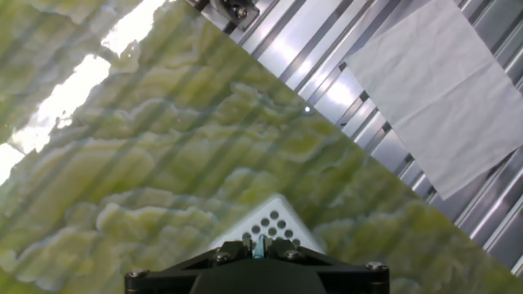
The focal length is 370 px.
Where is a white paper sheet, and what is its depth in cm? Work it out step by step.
Pixel: (433, 78)
Opposite edges: (395, 25), (494, 165)
Size in the image = √((494 - 395)² + (165 - 25)²) = 171 px
Real size ≈ 18.3 cm
Distance = focal length · real size / size in the image = 370 · 18.3 / 171 = 39.6 cm
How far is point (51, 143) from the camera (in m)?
0.382
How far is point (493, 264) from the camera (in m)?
0.388
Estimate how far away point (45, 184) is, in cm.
37.9
